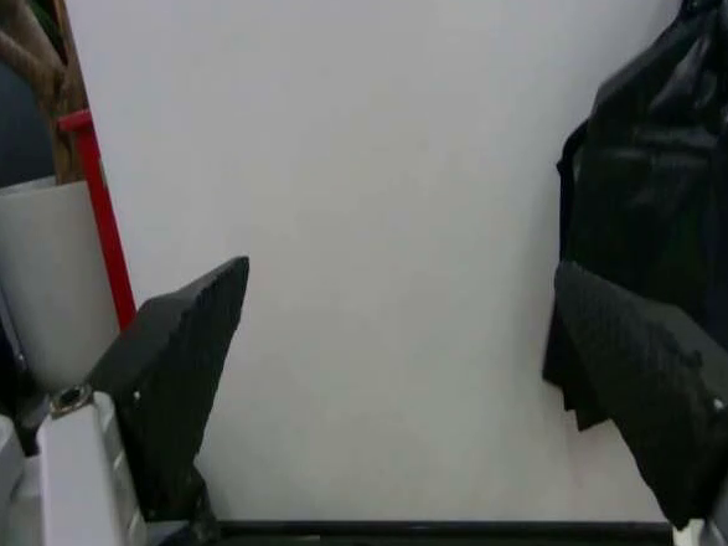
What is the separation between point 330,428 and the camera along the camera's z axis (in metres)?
0.612

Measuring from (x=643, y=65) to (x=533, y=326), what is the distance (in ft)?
0.838

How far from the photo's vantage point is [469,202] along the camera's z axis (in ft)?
1.664

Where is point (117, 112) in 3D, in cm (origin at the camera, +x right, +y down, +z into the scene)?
(-33.4, -16.3, 54.5)

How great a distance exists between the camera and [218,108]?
52.4 cm

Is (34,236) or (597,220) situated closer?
(597,220)

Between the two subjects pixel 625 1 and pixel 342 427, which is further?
pixel 342 427

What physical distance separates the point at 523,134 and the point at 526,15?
9.9 cm

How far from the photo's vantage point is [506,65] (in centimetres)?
46.6

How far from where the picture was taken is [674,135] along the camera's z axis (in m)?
0.417

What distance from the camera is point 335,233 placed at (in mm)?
541

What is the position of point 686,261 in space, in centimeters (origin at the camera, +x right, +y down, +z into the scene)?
(36.0, -1.0, 44.1)

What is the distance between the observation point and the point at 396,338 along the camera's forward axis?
56.3 cm

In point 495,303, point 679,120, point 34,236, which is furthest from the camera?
point 34,236

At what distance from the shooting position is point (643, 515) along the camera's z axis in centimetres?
57.7

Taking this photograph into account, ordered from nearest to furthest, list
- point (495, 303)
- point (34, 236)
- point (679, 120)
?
point (679, 120)
point (495, 303)
point (34, 236)

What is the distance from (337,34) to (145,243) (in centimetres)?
35.3

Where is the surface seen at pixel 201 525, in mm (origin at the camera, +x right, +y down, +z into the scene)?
(-231, 271, 575)

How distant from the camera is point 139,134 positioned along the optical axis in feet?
1.797

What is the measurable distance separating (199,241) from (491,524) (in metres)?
0.539

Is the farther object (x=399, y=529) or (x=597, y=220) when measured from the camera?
(x=399, y=529)

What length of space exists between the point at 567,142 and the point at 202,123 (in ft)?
1.505

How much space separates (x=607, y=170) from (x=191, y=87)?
19.95 inches
